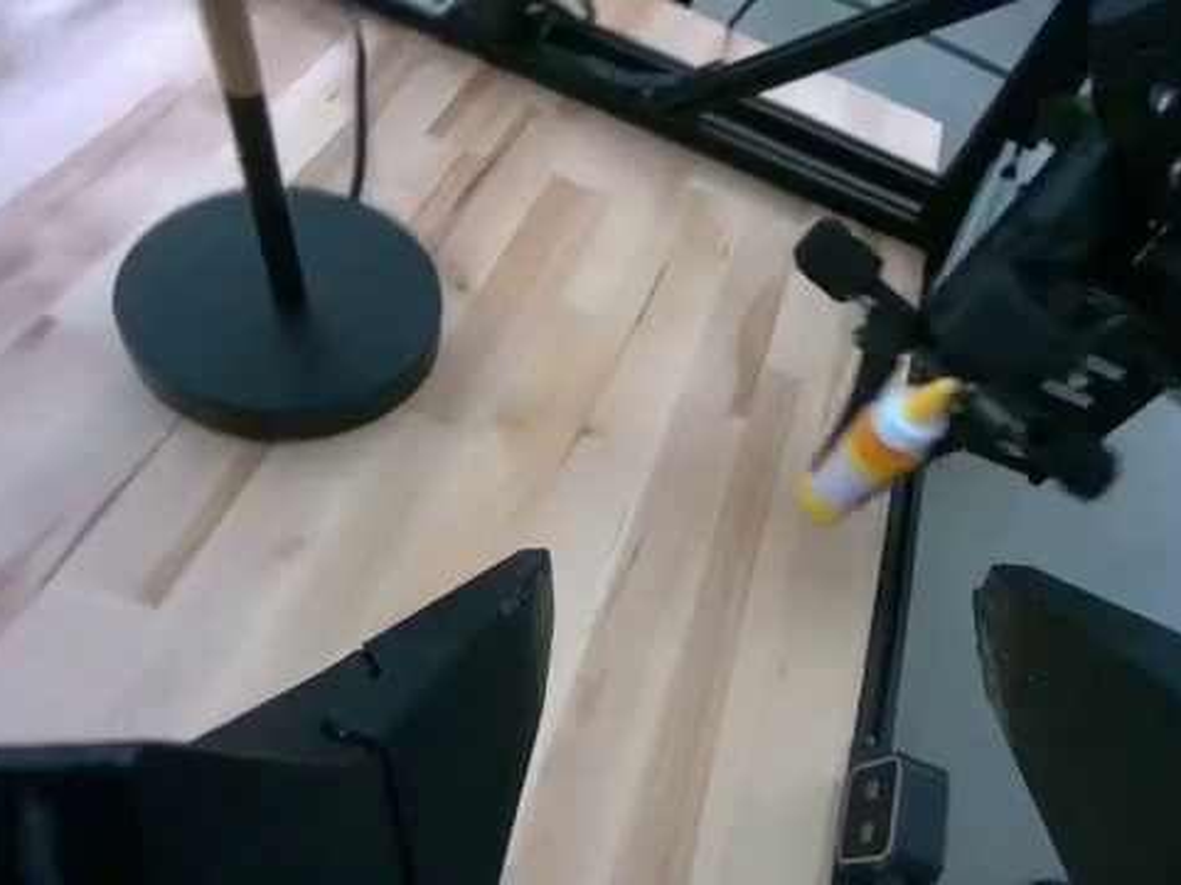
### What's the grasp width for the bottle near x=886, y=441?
about 3.4 cm

